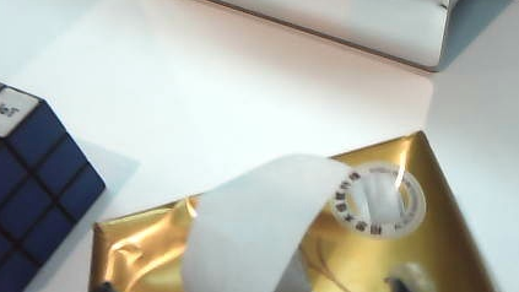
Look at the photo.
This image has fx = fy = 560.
Question: How much lateral travel brings the tool tip in line with the cube at x=3, y=184 (mm)? Roughly is fine. Number only. Use signs: + is left.
Answer: +92

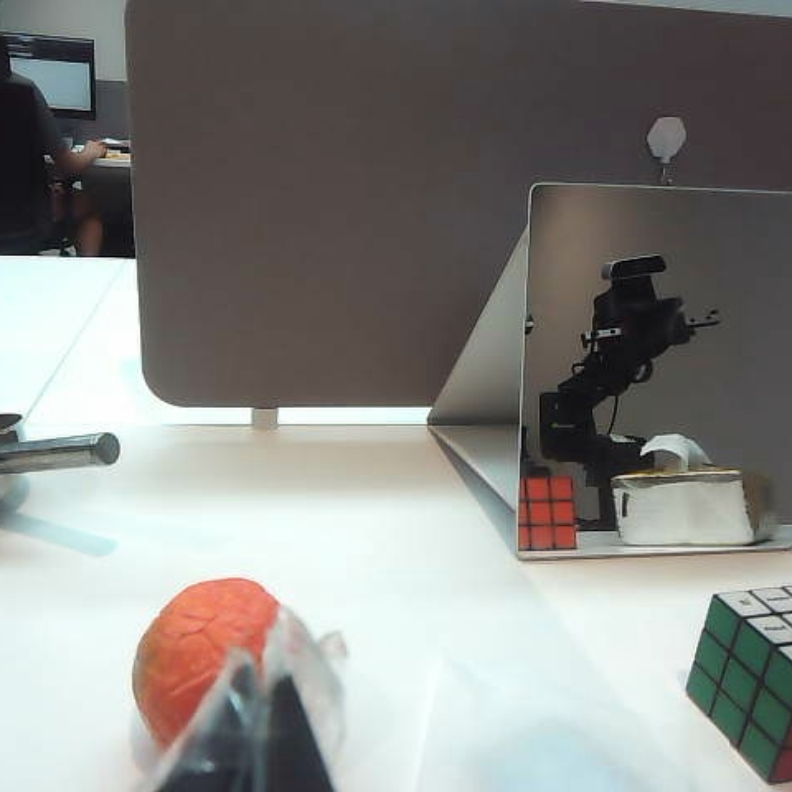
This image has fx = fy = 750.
Question: How much lateral travel brings the tool tip in line with the cube at x=769, y=669 (mm)? Roughly is fine. Number only. Use signs: + is left.
Answer: -191

